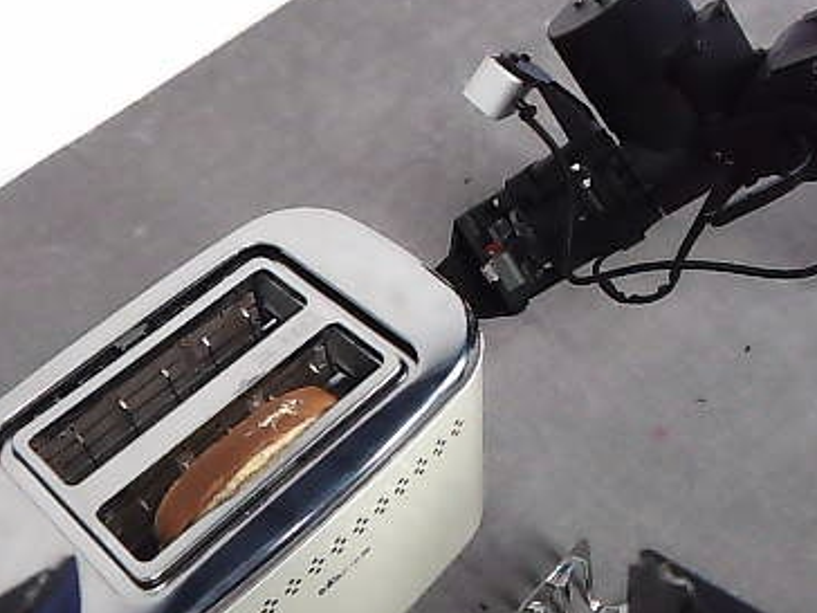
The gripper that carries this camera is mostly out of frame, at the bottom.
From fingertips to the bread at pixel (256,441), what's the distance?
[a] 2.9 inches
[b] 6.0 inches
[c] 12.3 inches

c

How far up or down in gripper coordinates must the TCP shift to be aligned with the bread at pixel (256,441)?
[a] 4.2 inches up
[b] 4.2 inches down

b

